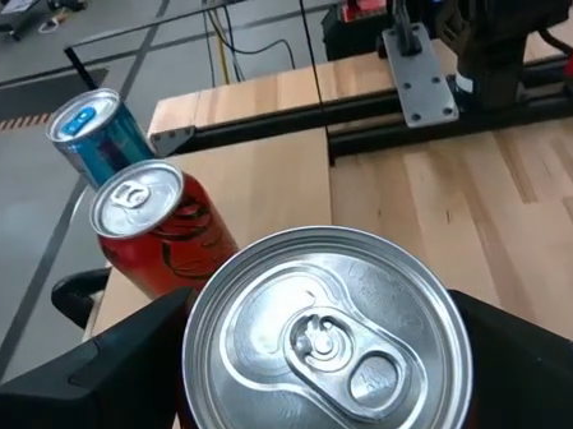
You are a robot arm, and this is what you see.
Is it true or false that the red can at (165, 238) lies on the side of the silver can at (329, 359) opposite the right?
true
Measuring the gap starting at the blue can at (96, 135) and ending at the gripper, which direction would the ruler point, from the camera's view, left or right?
right
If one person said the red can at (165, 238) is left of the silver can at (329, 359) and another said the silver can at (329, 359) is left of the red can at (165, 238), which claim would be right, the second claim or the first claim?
the first claim
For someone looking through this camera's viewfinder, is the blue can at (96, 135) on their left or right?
left
